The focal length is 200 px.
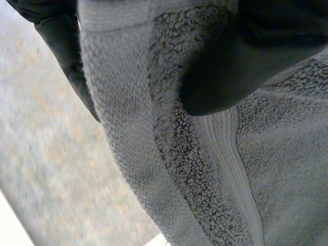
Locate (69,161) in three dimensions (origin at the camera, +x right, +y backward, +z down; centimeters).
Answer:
(-30.4, -64.4, 12.1)

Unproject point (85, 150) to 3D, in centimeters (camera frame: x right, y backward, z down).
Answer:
(-26.0, -65.9, 8.6)

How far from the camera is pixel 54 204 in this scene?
0.620m

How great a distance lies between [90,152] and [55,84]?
25.5 cm

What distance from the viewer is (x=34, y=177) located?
2.022 feet

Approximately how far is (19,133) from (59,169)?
0.543 ft

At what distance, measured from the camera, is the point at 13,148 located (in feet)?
2.014

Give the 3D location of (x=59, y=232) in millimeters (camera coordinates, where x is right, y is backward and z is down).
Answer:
(-324, -613, 332)

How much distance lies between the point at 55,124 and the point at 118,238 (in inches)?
16.64

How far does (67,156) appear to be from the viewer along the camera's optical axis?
2.116ft

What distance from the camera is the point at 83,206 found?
63.7 cm

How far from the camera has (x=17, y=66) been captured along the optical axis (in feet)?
2.104

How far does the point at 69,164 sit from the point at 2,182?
191mm

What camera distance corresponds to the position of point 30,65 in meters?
0.650

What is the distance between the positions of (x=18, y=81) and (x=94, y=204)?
0.464m

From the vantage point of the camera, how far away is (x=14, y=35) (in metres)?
0.649

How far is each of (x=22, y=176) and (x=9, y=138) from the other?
12.6 centimetres

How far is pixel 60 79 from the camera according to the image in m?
0.665
